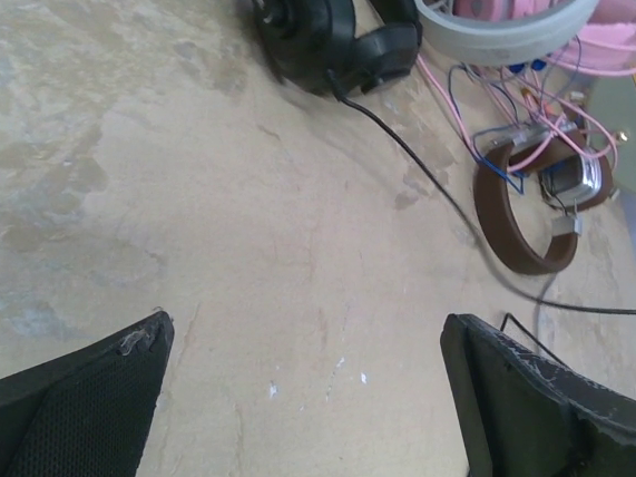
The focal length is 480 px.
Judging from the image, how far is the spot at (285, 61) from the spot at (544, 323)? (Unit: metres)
0.374 m
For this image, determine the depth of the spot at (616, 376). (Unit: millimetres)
573 mm
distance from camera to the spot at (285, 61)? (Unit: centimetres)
31.8 cm
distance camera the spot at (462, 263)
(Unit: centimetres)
42.4 cm
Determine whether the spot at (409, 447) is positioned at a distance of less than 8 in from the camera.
No
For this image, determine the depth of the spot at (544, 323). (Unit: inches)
19.3 in
